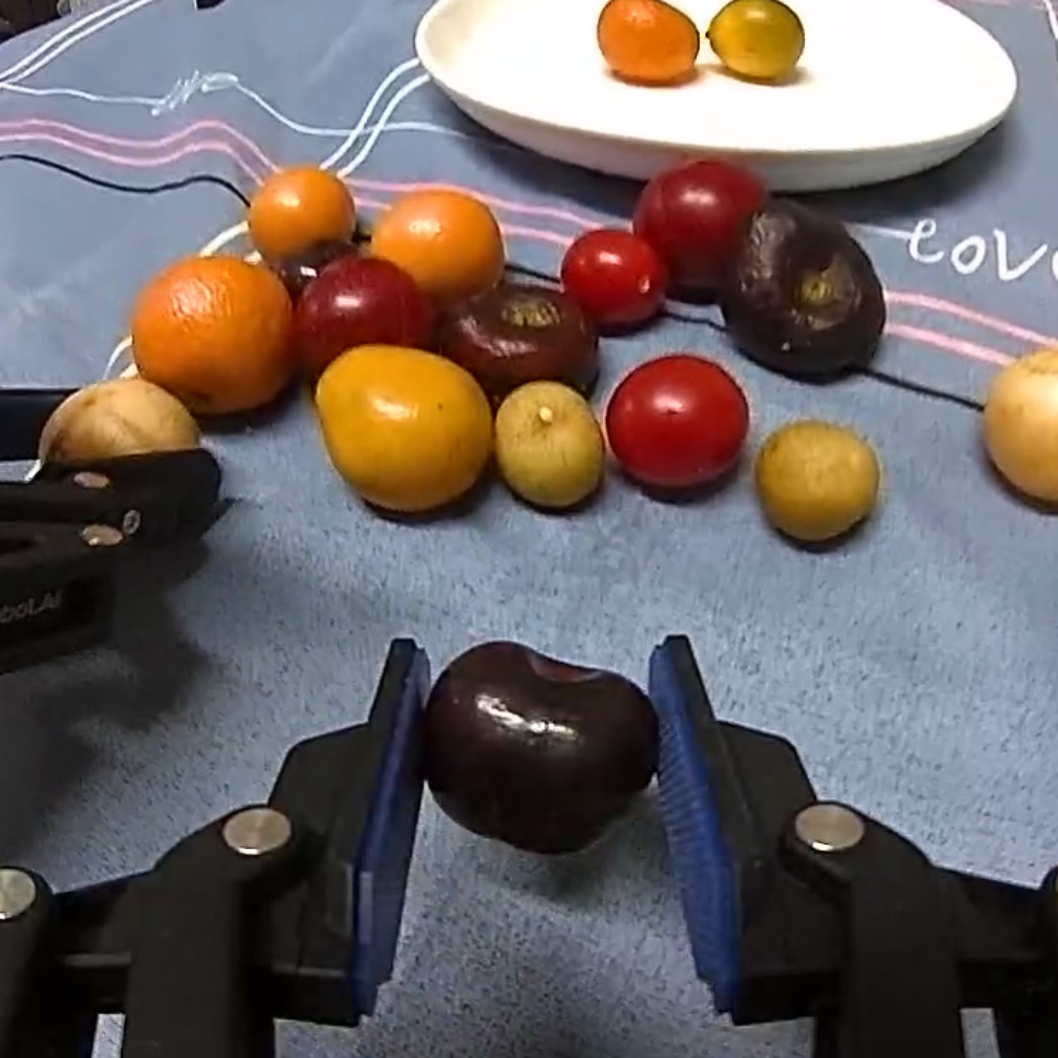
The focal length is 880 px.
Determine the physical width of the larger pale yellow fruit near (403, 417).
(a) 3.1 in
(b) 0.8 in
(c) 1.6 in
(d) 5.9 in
c

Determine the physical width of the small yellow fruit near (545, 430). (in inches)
1.0 in.

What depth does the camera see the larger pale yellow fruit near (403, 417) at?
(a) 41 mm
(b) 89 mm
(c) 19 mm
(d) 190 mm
d

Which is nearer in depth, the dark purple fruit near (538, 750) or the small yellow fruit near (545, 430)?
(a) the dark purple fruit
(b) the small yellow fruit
a

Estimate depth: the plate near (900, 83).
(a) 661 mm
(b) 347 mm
b

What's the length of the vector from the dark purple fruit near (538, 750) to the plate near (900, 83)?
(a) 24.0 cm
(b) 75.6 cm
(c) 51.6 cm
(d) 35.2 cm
d

